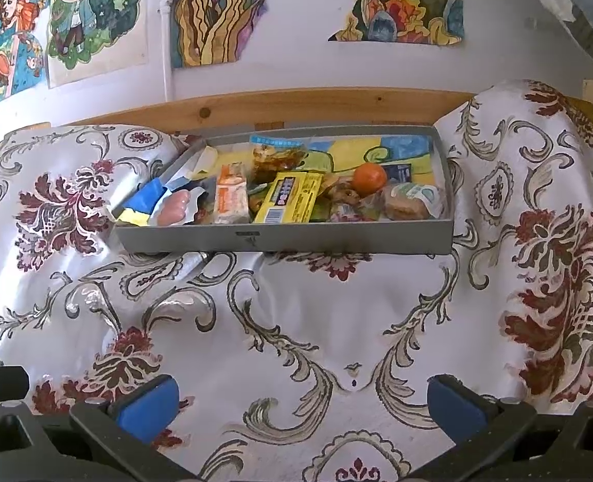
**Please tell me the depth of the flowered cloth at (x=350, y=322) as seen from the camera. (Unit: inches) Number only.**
11.9

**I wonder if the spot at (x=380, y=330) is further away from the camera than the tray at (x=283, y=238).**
Nope.

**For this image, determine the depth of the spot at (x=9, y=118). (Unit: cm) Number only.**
72.2

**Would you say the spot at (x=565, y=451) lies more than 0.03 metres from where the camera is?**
Yep.

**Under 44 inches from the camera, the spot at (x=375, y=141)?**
Yep.

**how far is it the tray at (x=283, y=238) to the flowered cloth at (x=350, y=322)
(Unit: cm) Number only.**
10.0

